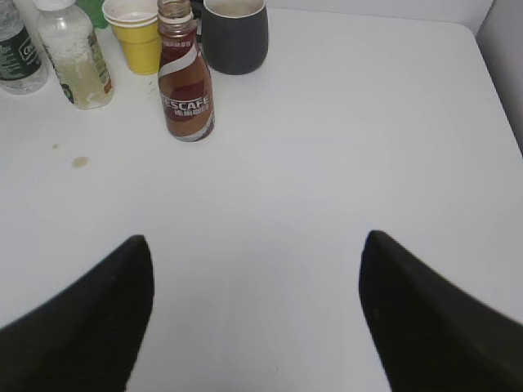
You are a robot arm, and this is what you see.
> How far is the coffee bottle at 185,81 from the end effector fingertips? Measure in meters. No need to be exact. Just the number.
0.31
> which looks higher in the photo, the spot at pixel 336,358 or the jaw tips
the jaw tips
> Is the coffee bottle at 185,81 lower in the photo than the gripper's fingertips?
no
